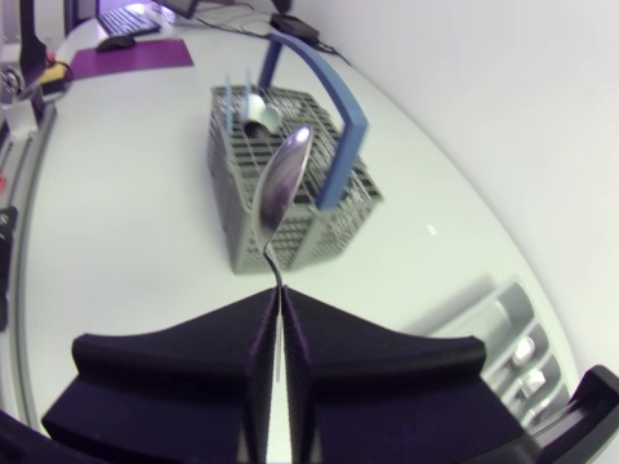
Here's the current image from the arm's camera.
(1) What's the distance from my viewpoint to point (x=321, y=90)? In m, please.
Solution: Roughly 0.698 meters.
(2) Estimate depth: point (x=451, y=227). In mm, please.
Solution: Roughly 517 millimeters.
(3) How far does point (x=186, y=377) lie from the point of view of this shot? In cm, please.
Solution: Roughly 3.9 centimeters.
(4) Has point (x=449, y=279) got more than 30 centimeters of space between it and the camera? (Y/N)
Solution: Y.
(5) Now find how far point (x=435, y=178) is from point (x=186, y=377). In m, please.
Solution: Roughly 0.656 meters.
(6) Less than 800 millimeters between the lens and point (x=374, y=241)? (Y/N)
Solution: Y.
